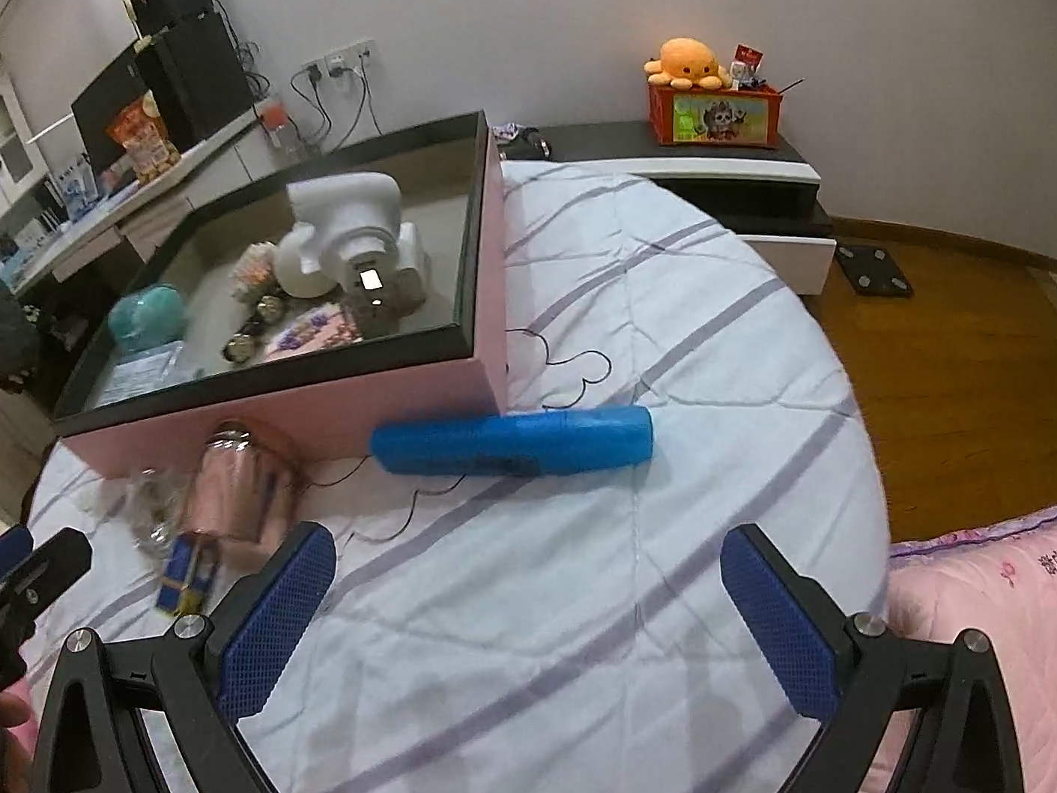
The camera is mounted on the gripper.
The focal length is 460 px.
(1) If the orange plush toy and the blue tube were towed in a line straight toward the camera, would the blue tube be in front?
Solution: Yes
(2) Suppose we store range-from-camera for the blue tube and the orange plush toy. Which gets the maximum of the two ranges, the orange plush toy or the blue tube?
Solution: The orange plush toy
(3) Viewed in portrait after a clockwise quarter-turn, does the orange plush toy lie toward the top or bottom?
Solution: Bottom
